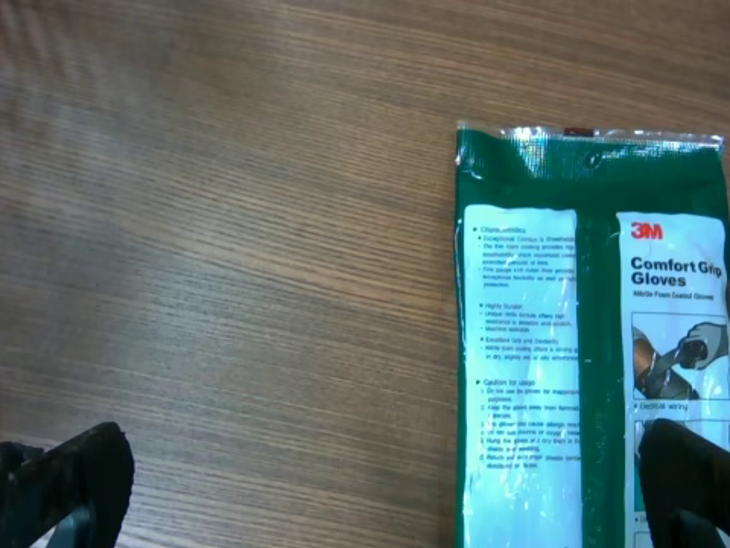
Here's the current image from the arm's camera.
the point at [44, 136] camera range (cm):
24.5
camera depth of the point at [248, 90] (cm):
24.8
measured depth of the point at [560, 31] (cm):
25.2
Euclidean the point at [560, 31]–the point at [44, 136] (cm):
26.4
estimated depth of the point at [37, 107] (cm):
24.7
